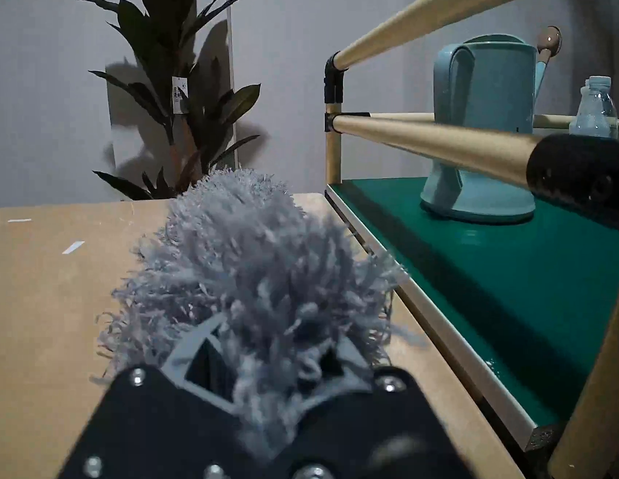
**Question:** How far back from the lens is the surface at (149, 6) (centimeters)? Use a full sentence.
**Answer:** From the viewpoint of this photo, the surface at (149, 6) is 93.2 centimeters away.

**Question:** distance from camera to the surface at (148, 180) (centimeters)? Use a full sentence.
**Answer:** Seen from the camera, the surface at (148, 180) lies at a depth of 127.5 centimeters.

**Question:** From the camera's point of view, which is nearer: the surface at (34, 426) or the surface at (132, 122)? Use a full sentence.
**Answer:** Checking the surface at (34, 426) against the surface at (132, 122), the one with less depth is the surface at (34, 426).

**Question:** Estimate how far the surface at (148, 180) lies from the surface at (34, 426) in the physical scene. Give it in centimeters. Use a full sentence.
**Answer:** The distance of the surface at (34, 426) from the surface at (148, 180) is about 124.4 centimeters.

**Question:** Guess how far the surface at (541, 216) is from the lens. Give it in centimeters. Use a full sentence.
**Answer:** The surface at (541, 216) appears at a camera distance of 45.0 centimeters.

**Question:** what depth is the surface at (24, 218) at
Give it in centimeters. Use a full sentence.
**Answer:** In this image, the depth of the surface at (24, 218) is roughly 53.4 centimeters.

